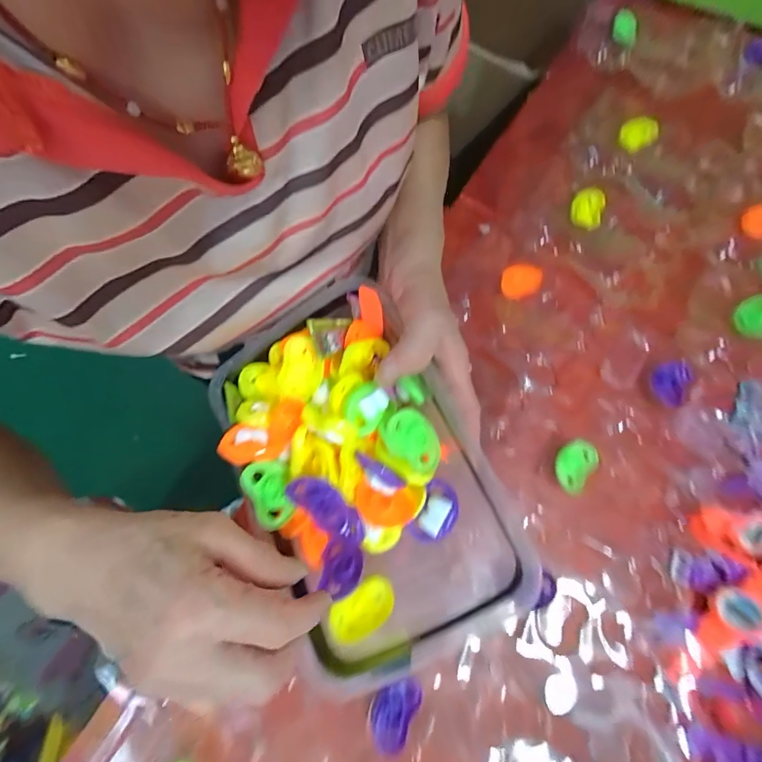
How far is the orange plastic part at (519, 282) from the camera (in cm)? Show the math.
Opposite edges: (500, 281), (542, 281)
True span: about 4.5 cm
Span in pixels = 542 - 500 = 42 px
Focal length: about 360 px
Distance = focal length * true span / span in pixels = 360 * 4.5 / 42 = 38.6 cm
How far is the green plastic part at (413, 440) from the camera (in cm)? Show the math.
Opposite edges: (411, 407), (411, 471)
True span: about 4.4 cm
Span in pixels = 471 - 407 = 64 px
Distance = focal length * true span / span in pixels = 360 * 4.4 / 64 = 24.8 cm
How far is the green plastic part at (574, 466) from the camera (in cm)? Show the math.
Opposite edges: (591, 443), (561, 487)
True span: about 4.9 cm
Span in pixels = sqrt((591 - 561)^2 + (487 - 443)^2) = 53 px
Distance = focal length * true span / span in pixels = 360 * 4.9 / 53 = 33.3 cm
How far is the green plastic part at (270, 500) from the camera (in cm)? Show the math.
Opposite edges: (261, 461), (273, 531)
True span: about 4.9 cm
Span in pixels = sqrt((273 - 261)^2 + (531 - 461)^2) = 71 px
Distance = focal length * true span / span in pixels = 360 * 4.9 / 71 = 24.8 cm
